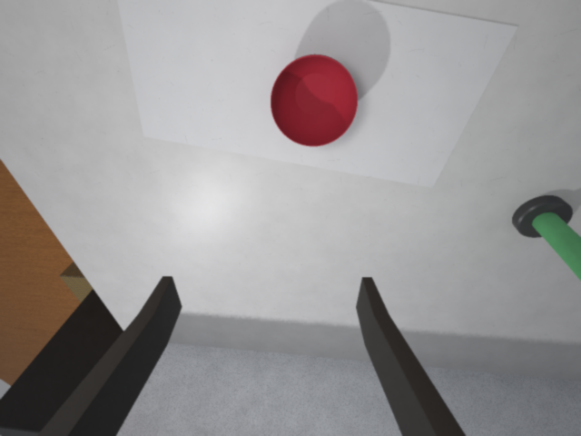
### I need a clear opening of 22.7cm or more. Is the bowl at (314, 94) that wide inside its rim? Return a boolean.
false

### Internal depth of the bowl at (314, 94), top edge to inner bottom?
5.9cm

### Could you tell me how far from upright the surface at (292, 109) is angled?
49°

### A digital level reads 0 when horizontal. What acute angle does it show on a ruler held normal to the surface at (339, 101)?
49°

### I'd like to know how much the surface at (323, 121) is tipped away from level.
42°

